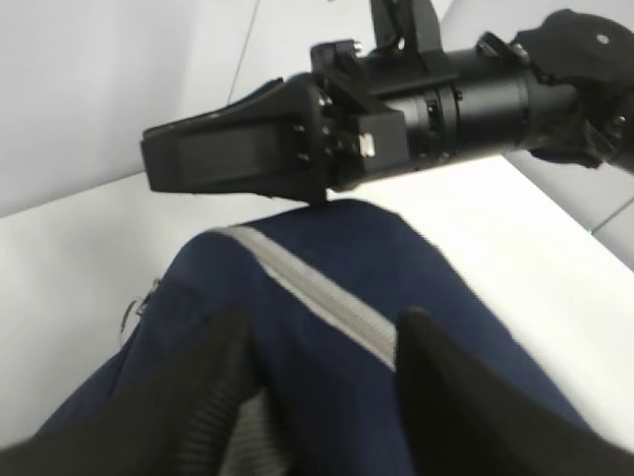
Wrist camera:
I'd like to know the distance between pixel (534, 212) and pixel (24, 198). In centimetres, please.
59.2 centimetres

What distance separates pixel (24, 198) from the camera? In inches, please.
15.1 inches

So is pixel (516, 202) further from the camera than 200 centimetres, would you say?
No

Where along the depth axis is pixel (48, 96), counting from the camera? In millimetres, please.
324 millimetres

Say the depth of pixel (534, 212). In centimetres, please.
67.6 centimetres

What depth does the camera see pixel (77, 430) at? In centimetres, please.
6.6 centimetres

